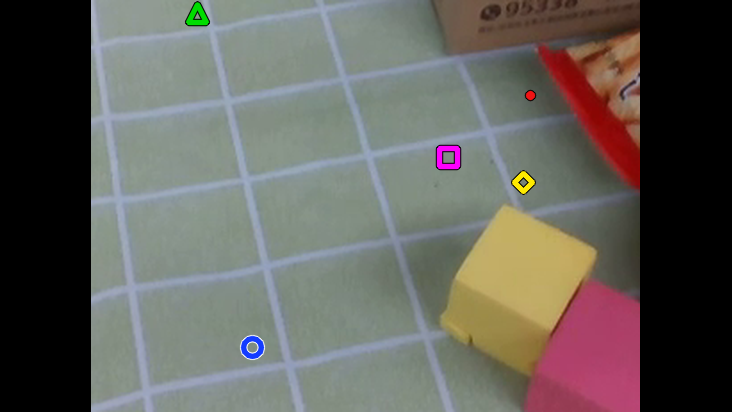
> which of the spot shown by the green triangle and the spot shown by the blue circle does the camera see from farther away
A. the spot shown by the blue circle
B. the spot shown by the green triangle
B. the spot shown by the green triangle
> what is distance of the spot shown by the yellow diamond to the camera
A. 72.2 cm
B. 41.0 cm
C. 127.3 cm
B. 41.0 cm
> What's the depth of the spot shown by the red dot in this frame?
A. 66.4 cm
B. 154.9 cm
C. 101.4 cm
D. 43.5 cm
D. 43.5 cm
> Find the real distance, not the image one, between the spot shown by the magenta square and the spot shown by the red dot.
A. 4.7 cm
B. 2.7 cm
A. 4.7 cm
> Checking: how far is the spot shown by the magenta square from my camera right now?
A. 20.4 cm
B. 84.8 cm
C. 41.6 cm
C. 41.6 cm
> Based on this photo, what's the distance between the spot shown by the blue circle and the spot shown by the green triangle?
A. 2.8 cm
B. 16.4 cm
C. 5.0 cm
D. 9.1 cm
B. 16.4 cm
